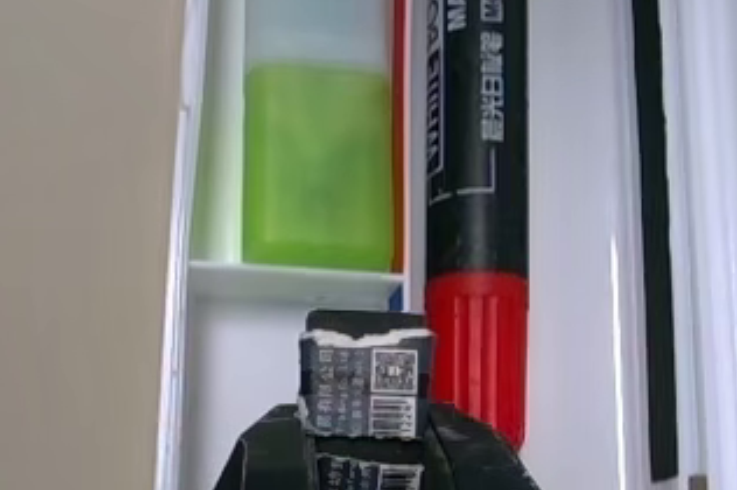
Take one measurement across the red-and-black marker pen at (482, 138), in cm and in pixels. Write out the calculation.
Actual size ~ 1.7 cm
Edges: (425, 138), (525, 138)
Apparent size = 525 - 425 = 100 px
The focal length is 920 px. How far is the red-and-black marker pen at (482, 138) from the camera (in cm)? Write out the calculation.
Depth = focal length * actual size / apparent size = 920 * 1.7 / 100 = 15.6 cm
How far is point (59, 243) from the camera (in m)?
0.162
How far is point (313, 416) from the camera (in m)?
0.117
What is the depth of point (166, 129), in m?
0.169
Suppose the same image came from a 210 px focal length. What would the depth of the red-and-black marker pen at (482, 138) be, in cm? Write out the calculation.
Depth = focal length * actual size / apparent size = 210 * 1.7 / 100 = 3.6 cm
